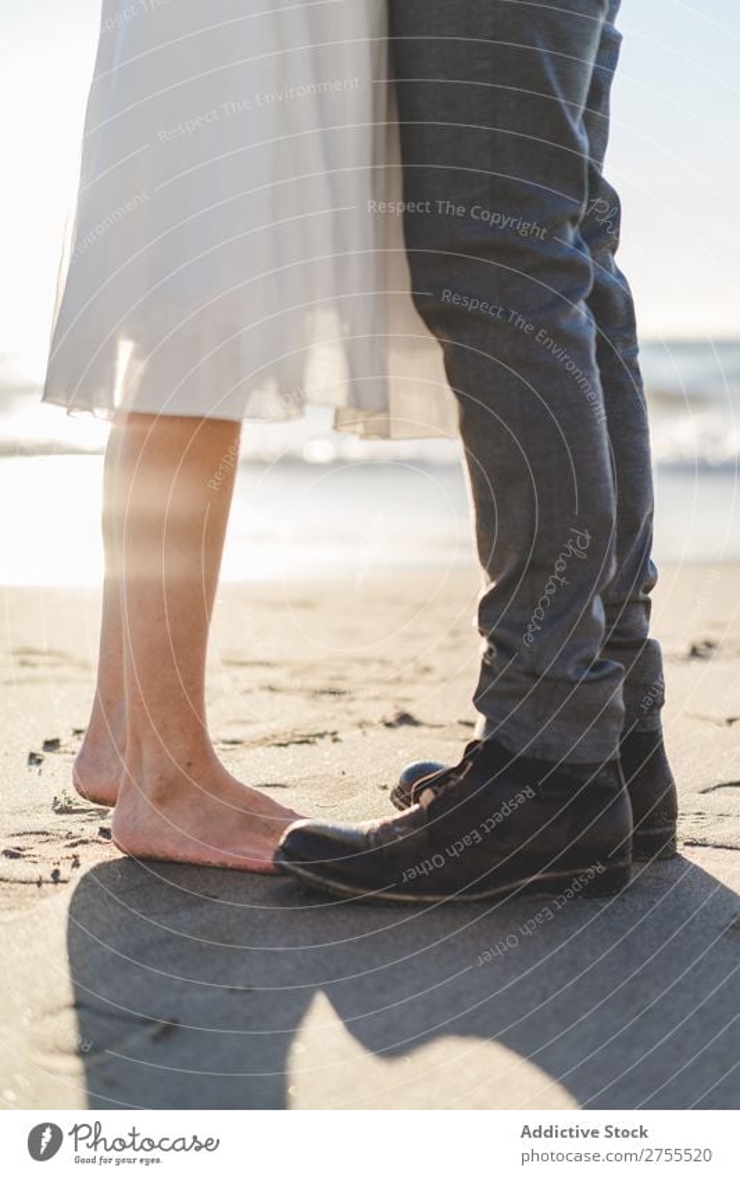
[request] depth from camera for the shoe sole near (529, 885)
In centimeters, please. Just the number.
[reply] 162.4
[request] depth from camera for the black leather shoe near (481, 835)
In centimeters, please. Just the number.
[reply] 161.7
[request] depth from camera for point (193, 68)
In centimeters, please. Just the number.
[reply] 162.4
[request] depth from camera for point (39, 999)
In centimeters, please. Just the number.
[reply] 141.8
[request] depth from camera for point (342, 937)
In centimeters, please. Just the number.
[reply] 152.7
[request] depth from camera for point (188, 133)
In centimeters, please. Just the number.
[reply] 162.7
